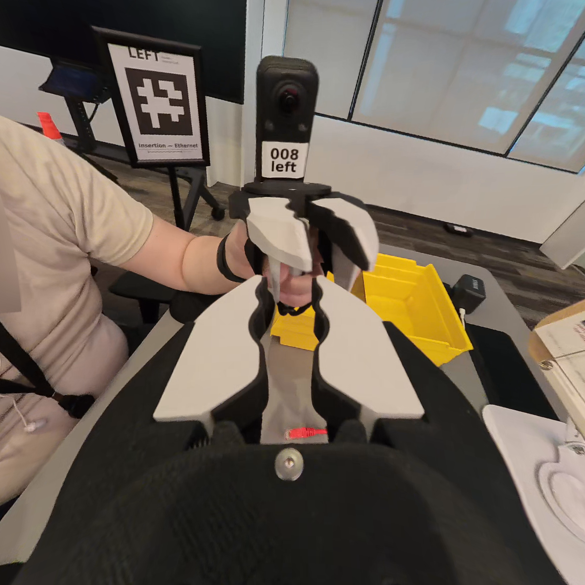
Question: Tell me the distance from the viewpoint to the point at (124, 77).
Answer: Looks like 642 millimetres.

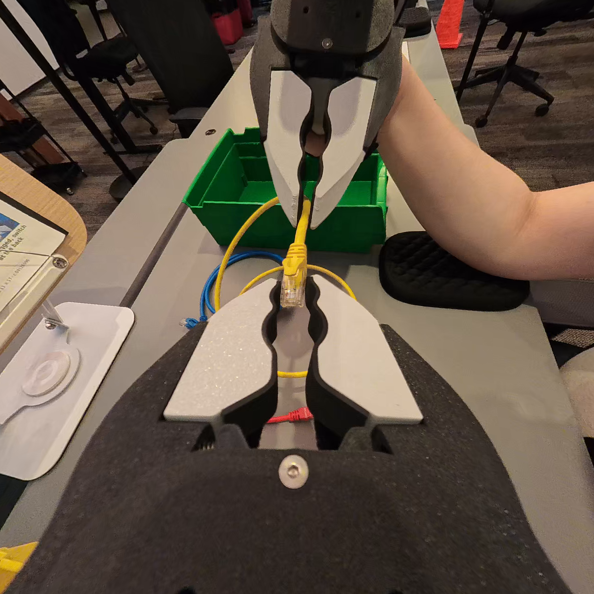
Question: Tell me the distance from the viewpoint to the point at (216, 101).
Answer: Looks like 874 millimetres.

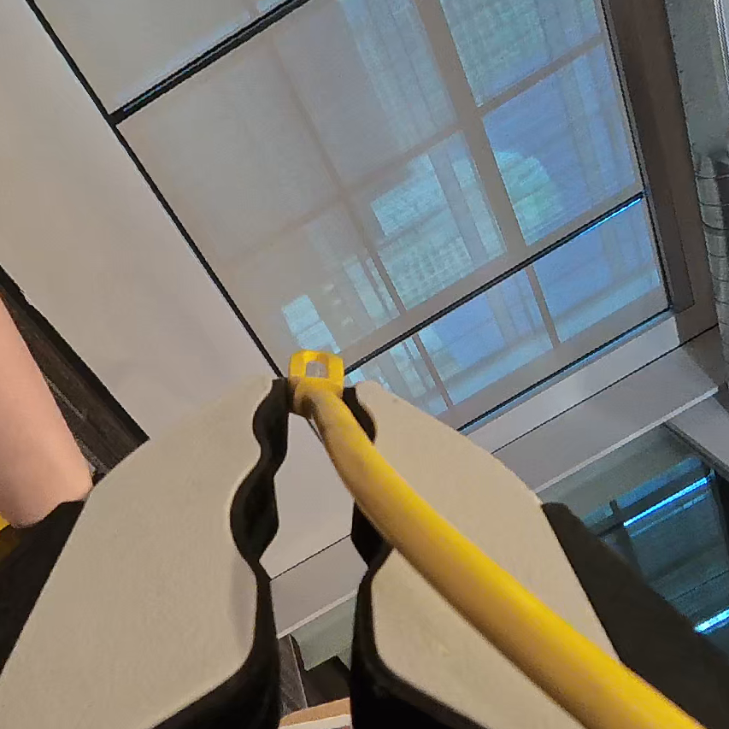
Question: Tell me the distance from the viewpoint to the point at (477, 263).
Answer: Looks like 3561 millimetres.

